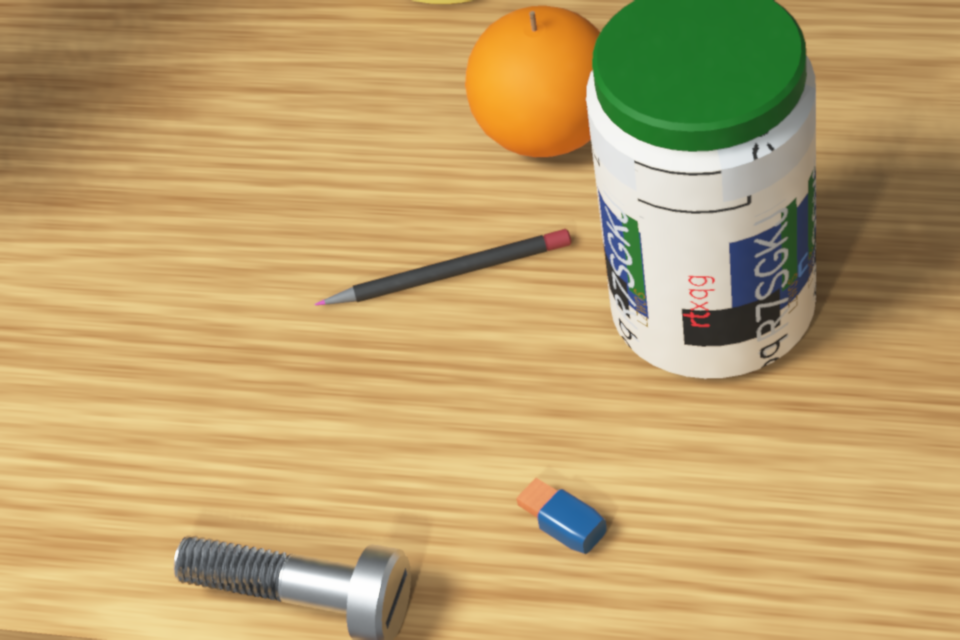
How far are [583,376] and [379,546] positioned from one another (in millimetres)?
133

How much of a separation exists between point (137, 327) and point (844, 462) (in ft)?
1.058

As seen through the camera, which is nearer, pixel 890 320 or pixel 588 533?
pixel 588 533

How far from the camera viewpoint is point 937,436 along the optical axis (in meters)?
0.860

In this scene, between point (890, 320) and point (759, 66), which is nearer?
point (759, 66)

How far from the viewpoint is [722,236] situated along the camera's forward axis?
816mm

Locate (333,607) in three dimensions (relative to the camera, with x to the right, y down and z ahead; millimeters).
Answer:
(-57, 112, 820)

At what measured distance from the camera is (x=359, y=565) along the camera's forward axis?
2.654 feet

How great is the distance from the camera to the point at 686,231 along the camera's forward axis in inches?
32.09

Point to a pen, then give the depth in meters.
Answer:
[452, 267], 0.941 meters

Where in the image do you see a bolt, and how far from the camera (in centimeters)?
[306,581], 82.0 centimeters

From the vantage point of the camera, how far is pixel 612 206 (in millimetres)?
834

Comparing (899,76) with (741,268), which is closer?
(741,268)

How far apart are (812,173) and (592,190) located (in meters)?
0.160

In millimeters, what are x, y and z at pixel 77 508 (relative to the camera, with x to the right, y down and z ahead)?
(-171, 80, 890)

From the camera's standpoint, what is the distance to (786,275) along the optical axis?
0.851 m

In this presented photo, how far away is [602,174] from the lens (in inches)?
32.59

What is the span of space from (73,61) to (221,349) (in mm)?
217

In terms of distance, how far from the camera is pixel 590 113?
32.02 inches
